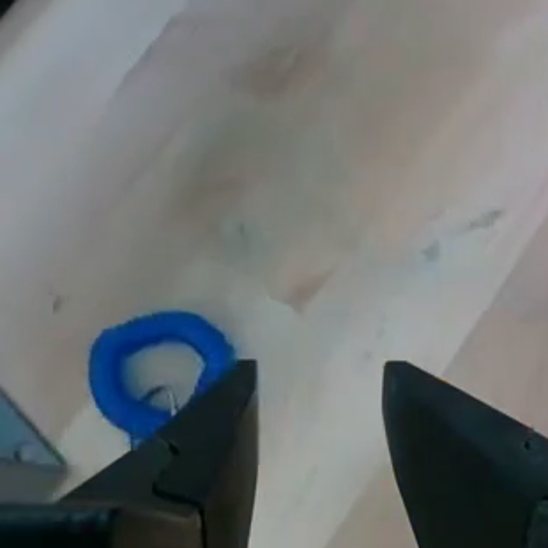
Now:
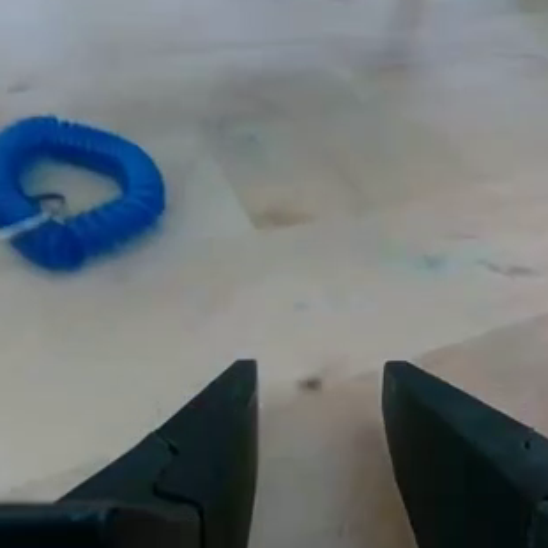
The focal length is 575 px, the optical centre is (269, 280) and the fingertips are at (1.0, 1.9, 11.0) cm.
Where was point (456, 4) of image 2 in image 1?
out of view
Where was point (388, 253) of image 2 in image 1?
[395, 268]
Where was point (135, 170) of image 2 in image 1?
[194, 336]
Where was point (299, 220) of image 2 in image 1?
[320, 282]
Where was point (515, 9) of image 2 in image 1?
out of view
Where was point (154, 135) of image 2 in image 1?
[179, 282]
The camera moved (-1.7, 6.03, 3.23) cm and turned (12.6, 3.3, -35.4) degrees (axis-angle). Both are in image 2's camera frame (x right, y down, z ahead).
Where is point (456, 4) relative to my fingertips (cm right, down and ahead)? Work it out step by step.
Match in image 1: out of view, so can't triangulate
Estimated depth ≈ 24.8 cm
Right of the camera ≈ 8.2 cm
Down from the camera ≈ -12.0 cm
From the fingertips = (right, down, depth) - fingertips = (8.2, -12.0, 24.8) - (1.0, 1.9, 11.0) = (7.2, -13.9, 13.8) cm
Would the fingertips close on that exact spot? no
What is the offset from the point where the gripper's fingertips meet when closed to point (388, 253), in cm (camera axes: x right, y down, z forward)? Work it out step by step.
Match in image 1: (395, 268)
Lens distortion: small
With the camera's turn undone = (395, 268) rotated by (-12.6, -3.3, 35.4) degrees = (311, 455)
Shift in y = 455 - 253 = 202 px
Pixels from centre = 455 - 280 = 175 px
Depth = (focal length * move down - pixels from centre * move ahead) / shift = (575 * 6.03 - 175 * 3.23) / 202 = (3467.25 - 565.25) / 202 = 2902 / 202 = 14.4 cm
Right of the camera = (x - centre x) * depth / focal length = (388 - 269) * 14.4 / 575 = 3.0 cm
Down from the camera = (y - centre y) * depth / focal length = (253 - 280) * 14.4 / 575 = -0.7 cm
From the fingertips = (right, down, depth) - fingertips = (3.0, -0.7, 14.4) - (1.0, 1.9, 11.0) = (2.0, -2.6, 3.4) cm
Would the fingertips close on that exact spot? no
